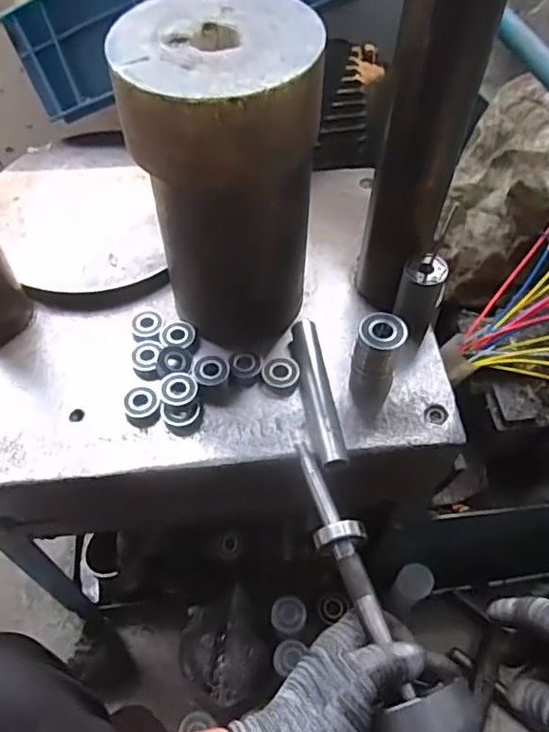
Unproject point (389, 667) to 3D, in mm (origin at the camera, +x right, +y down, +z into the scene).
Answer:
(71, 185, 355)

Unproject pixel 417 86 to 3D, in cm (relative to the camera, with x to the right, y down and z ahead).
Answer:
(10.3, -20.2, 45.2)

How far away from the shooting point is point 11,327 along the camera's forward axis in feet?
1.89

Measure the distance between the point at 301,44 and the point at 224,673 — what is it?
72.0 centimetres

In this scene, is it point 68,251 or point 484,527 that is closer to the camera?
point 68,251

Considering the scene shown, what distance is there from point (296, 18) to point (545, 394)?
44.1cm

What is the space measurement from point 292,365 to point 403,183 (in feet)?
0.59

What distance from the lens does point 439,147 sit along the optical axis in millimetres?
477

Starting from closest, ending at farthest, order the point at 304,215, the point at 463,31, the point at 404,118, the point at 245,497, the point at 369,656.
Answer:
the point at 369,656, the point at 463,31, the point at 404,118, the point at 304,215, the point at 245,497

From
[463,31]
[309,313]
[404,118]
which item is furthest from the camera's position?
[309,313]

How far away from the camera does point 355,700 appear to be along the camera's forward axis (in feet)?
1.10

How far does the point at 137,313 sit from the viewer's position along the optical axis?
599 mm

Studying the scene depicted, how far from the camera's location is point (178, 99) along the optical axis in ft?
1.24

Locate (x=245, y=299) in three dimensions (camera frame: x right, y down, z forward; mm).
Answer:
(-26, -58, 534)

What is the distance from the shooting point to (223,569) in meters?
0.79

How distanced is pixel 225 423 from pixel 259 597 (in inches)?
15.07

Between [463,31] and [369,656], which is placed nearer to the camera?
[369,656]

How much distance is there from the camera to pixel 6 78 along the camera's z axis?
0.98 m

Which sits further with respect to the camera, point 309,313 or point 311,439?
point 309,313

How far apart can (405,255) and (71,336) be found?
0.33m

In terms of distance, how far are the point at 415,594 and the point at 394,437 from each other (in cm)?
34.5

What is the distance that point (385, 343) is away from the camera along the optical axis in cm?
49.8

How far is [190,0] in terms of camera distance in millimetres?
449
